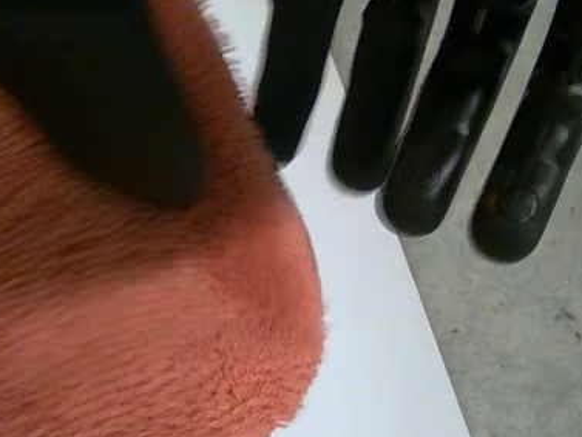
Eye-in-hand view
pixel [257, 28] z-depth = 39.9 cm
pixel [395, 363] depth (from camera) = 43.3 cm
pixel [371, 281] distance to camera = 43.6 cm
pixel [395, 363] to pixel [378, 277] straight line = 6.5 cm
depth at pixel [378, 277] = 45.3 cm
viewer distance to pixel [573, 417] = 46.9 cm
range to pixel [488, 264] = 49.2 cm
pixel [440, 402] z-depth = 47.9 cm
